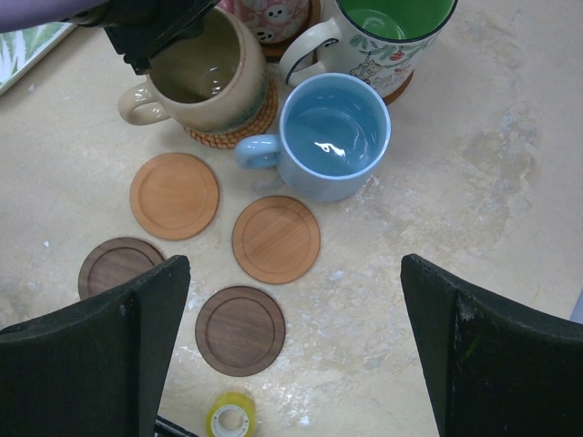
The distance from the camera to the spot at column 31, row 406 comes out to 6.4 cm.
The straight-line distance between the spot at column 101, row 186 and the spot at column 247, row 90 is 19.1 cm.
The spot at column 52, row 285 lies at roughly 35.6 cm from the camera.
